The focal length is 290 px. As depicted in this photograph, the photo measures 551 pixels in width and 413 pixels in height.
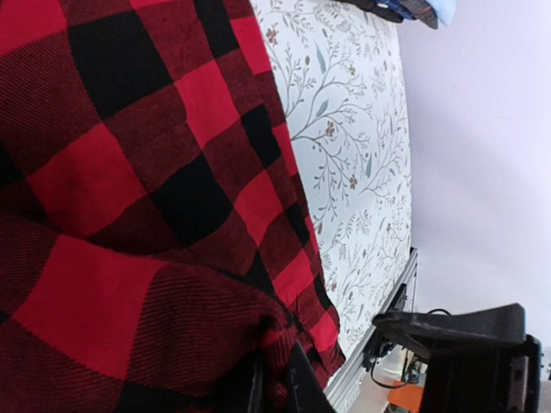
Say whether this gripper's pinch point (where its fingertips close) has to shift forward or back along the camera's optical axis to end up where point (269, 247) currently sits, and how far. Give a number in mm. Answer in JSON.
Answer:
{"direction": "forward", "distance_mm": 107}

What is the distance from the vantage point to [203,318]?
2.81 inches

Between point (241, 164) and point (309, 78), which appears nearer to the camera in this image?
point (241, 164)

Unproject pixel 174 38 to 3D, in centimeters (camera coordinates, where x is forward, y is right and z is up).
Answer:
(12.0, -4.7, 7.8)

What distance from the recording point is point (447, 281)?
60.7 centimetres

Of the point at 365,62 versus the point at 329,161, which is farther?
the point at 365,62

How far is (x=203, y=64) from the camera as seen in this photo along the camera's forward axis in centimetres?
13.9

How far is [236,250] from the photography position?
0.542ft

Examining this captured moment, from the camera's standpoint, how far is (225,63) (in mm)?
152

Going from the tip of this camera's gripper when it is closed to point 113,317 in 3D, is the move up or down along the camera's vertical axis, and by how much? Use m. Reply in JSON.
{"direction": "up", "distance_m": 0.022}

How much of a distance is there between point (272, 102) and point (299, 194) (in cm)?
7.2

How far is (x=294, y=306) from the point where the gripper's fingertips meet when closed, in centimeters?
14.6

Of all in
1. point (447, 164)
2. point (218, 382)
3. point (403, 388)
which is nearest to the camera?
point (218, 382)

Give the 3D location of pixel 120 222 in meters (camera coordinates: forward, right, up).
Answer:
(0.110, -0.063, -0.008)

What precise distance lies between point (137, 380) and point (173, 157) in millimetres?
95

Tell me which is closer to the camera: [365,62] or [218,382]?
[218,382]

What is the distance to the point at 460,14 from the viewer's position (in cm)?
38.7

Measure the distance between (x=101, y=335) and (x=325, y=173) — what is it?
0.767 feet

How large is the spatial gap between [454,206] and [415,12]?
40.6 cm

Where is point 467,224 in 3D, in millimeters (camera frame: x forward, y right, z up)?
(530, 415, -46)

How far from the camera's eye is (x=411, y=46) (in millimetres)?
470

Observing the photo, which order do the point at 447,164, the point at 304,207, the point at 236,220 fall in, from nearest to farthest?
the point at 236,220, the point at 304,207, the point at 447,164

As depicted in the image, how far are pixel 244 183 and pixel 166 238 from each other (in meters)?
0.06

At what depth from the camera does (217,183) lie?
0.15 meters

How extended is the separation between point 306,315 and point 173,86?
0.675 feet

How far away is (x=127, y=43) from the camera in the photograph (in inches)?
3.88

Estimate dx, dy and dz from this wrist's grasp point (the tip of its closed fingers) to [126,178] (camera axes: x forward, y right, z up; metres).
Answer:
(0.015, -0.060, 0.062)
